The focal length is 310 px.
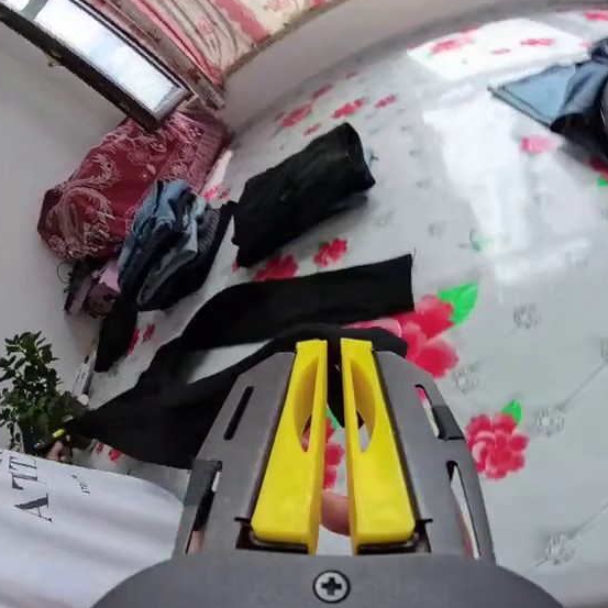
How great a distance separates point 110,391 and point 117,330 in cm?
27.2

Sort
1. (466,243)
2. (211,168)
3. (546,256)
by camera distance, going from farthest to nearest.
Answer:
(211,168)
(466,243)
(546,256)

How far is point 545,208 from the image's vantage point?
42.7 cm

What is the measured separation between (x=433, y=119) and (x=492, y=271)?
581 millimetres

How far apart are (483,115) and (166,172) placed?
5.123 feet

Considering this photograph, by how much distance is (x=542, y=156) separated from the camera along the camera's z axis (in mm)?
482

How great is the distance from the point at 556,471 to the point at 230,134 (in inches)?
90.62

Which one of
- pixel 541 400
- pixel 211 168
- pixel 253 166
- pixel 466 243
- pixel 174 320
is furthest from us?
pixel 211 168

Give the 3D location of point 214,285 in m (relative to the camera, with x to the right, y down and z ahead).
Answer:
(-0.287, -0.064, 0.977)

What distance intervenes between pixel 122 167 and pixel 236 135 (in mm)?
793

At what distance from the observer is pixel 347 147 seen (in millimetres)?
689

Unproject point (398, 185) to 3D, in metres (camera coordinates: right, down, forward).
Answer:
(0.219, -0.286, 0.689)

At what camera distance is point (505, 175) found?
516 millimetres

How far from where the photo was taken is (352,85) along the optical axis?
4.184ft

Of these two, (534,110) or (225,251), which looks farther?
(225,251)

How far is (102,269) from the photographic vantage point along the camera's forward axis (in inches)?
53.15

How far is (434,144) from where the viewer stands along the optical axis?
0.695 m

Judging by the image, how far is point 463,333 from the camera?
0.414 meters

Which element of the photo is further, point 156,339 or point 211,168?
point 211,168

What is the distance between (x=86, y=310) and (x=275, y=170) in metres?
1.371

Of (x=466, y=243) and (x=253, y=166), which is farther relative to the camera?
(x=253, y=166)

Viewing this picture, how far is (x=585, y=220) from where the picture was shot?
1.215ft

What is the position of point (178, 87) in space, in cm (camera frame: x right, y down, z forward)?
(-84.2, -147.4, 173.0)
